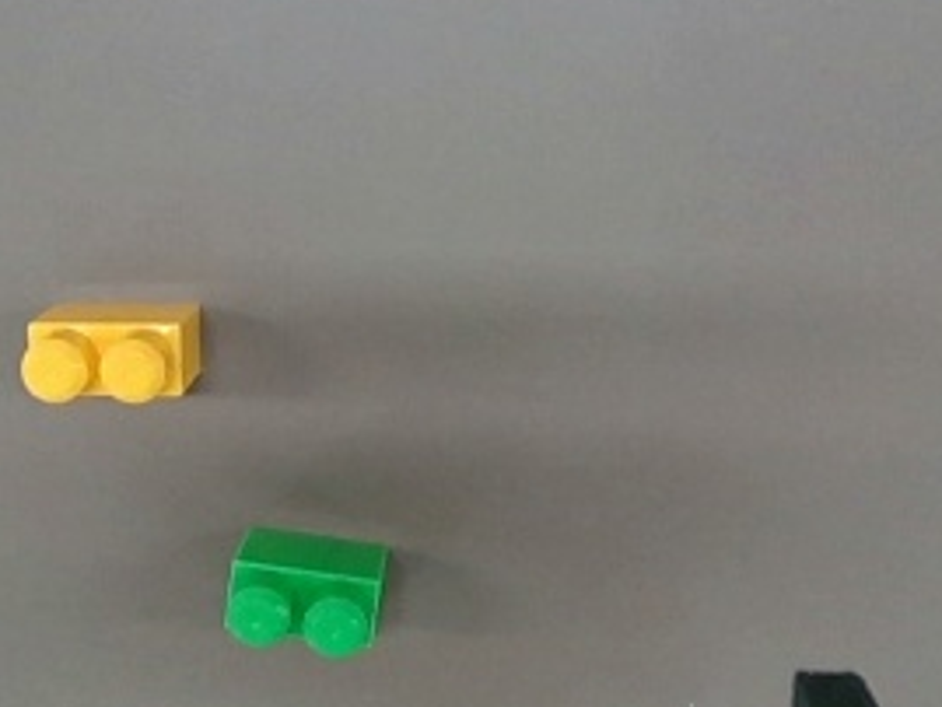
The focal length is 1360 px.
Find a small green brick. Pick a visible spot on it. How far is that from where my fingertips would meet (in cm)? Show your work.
Where the fingertips would meet: at (398, 699), depth ~ 16.4 cm
Small green brick: at (302, 596), depth ~ 55.2 cm
Ahead = object depth - fingertip depth = 55.2 - 16.4 = 38.8 cm
Right of the fingertips ~ -6.3 cm
Down from the fingertips ~ 10.5 cm
Total distance = sqrt(ahead**2 + right**2 + down**2) = sqrt(38.8**2 + (-6.3)**2 + 10.5**2) = 40.7 cm
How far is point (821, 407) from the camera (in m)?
0.59
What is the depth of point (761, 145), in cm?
57.4
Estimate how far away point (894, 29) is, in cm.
56.7
